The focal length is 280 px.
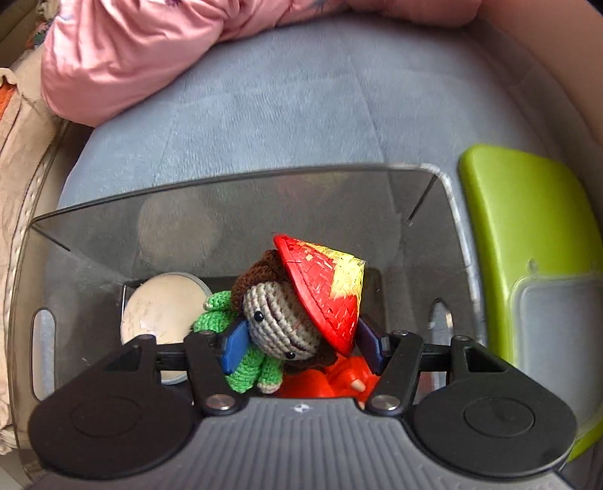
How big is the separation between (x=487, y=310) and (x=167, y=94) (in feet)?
1.77

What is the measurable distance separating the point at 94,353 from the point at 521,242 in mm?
411

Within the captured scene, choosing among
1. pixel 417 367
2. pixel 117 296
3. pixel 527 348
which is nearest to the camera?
pixel 417 367

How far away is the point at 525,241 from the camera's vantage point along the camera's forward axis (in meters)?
0.20

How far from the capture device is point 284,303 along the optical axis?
0.11 meters

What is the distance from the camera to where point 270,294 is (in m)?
0.11

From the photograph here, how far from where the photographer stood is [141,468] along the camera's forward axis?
3.1 centimetres

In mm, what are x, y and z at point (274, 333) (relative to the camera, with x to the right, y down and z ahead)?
(-11, 33, 111)

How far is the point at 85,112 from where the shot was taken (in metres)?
0.33

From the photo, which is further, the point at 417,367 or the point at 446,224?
the point at 446,224

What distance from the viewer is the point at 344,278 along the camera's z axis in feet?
0.38

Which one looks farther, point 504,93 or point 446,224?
point 504,93

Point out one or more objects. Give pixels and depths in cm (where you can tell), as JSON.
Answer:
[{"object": "clear box", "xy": [234, 226]}, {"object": "doll", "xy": [279, 324], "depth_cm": 11.0}]

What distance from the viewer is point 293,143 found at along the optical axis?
30.9 cm

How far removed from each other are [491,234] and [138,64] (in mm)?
496

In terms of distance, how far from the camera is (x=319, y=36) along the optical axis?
1.330ft

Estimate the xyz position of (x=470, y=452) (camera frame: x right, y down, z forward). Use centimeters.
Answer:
(3.3, 3.9, 3.6)

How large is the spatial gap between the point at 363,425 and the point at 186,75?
541 millimetres
